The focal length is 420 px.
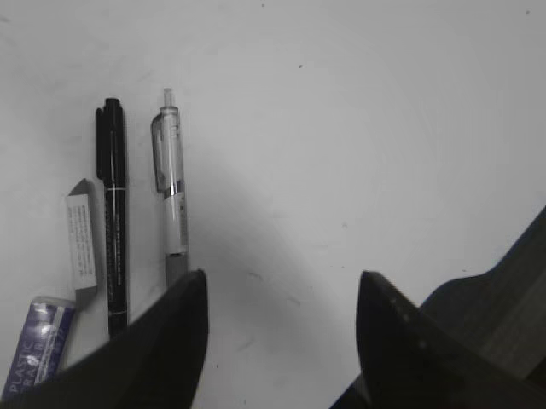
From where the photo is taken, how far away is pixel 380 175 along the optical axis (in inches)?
11.60

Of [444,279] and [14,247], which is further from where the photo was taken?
[444,279]

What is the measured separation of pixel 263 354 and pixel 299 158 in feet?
0.40

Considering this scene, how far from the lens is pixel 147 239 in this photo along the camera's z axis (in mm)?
232

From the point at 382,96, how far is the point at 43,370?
0.26 m

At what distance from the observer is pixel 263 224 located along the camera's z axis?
25.8cm

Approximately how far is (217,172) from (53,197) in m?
0.09

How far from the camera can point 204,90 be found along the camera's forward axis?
0.26 meters

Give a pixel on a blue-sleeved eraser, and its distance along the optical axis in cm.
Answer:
(38,345), 19.9 cm

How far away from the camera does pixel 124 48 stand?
242 millimetres

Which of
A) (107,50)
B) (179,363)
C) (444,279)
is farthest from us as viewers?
(444,279)

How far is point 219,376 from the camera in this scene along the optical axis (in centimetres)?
23.8

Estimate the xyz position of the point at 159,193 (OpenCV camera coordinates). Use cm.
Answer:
(-6.4, 0.3, 23.8)

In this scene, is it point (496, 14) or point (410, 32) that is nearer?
point (410, 32)

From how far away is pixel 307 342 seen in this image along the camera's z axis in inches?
10.21

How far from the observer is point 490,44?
0.35 meters

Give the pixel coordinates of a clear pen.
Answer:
(172, 196)

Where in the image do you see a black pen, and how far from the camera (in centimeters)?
[113, 214], 21.8 centimeters

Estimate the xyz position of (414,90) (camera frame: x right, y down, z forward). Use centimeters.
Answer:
(10.5, -7.3, 31.6)

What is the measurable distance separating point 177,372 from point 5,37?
0.21 meters

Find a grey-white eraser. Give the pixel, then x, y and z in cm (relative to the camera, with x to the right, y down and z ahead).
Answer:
(82, 243), at (-9.4, 2.7, 20.9)
